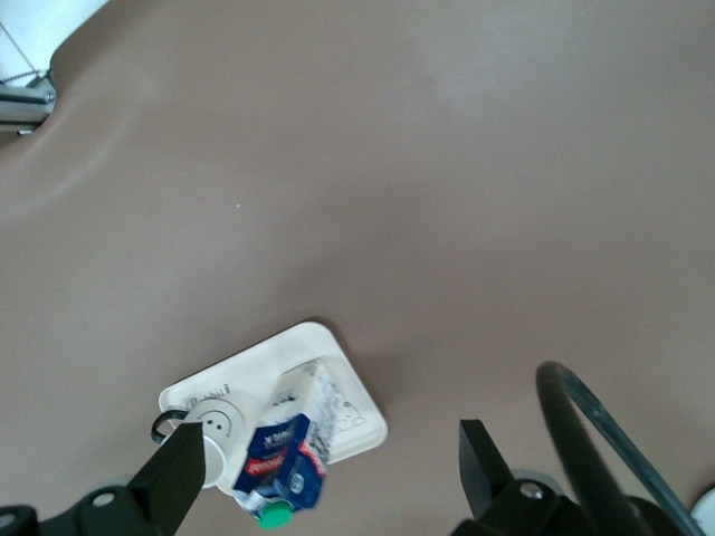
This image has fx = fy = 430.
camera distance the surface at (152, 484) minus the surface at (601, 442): -19.4 inches
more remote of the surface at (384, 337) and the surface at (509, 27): The surface at (384, 337)
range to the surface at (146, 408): 26.8 inches
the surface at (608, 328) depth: 22.0 inches
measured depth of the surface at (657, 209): 20.0 inches
